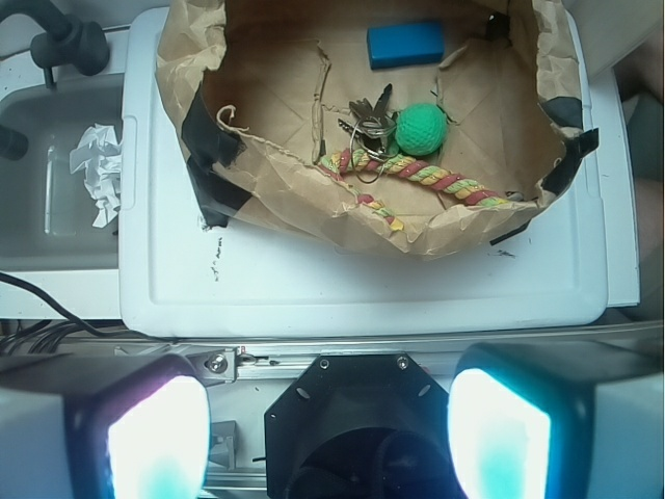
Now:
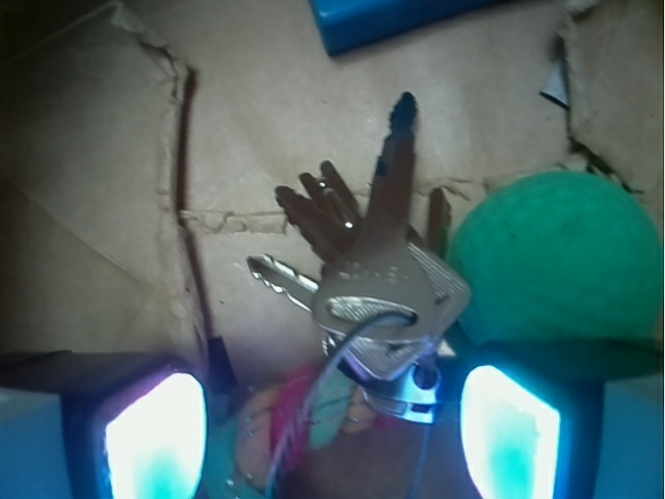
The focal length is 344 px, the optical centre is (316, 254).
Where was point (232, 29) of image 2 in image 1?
[344, 55]
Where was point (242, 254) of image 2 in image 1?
[336, 117]
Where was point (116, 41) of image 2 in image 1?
[309, 48]
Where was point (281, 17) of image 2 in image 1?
[359, 55]
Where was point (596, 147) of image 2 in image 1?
[441, 106]
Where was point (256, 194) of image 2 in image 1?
[342, 102]
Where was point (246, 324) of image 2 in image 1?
[333, 138]
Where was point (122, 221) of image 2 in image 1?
[301, 101]
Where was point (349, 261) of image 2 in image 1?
[368, 116]
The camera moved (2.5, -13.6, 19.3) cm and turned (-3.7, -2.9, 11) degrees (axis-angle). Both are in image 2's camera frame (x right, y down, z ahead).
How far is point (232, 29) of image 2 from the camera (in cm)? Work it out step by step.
In image 1: (344, 55)
Lens distortion: too large to triangulate
Estimated depth ≈ 8.6 cm
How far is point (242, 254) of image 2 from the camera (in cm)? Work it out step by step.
In image 1: (336, 117)
Lens distortion: small
Without the rotation = (336, 117) rotated by (3.7, 2.9, -11) degrees = (325, 87)
Shift in y = 87 - 254 = -167 px
Pixels from centre = 87 - 254 = -167 px
Depth = (focal length · move down - pixels from centre · move ahead) / shift = (344 · (-13.6) - (-167) · 19.3) / (-167) = (-4678.4 - (-3223.1)) / (-167) = -1455.3 / (-167) = 8.7 cm
